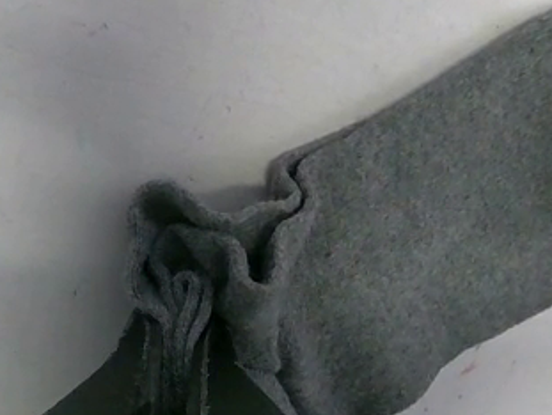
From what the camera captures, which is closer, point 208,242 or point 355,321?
point 208,242

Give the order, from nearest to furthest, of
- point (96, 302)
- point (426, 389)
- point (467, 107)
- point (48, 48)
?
point (48, 48) < point (96, 302) < point (467, 107) < point (426, 389)

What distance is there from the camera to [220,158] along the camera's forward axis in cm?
14.9

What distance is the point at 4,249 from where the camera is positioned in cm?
13.4

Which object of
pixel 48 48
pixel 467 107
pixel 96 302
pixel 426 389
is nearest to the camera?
pixel 48 48

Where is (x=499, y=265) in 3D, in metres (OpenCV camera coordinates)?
(0.060, 0.016, 0.194)

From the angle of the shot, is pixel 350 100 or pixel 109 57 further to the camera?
pixel 350 100

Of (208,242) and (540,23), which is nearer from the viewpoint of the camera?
(208,242)

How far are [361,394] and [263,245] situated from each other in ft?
0.211

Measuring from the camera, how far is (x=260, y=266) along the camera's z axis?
150mm

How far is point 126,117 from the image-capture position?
0.136 m

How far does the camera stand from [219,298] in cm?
14.2

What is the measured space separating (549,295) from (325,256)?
0.079m

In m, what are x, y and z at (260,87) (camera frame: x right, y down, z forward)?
(-0.004, -0.025, 0.147)

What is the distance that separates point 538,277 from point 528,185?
0.099 ft

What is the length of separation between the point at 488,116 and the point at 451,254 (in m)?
0.037

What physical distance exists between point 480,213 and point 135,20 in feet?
0.338

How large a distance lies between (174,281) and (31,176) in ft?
0.115

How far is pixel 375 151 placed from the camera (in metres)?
0.164

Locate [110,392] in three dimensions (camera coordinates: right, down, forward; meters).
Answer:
(-0.023, 0.026, 0.093)

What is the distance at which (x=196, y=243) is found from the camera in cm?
13.9

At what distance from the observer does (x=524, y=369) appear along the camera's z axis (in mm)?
234

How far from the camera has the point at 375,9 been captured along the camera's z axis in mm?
153
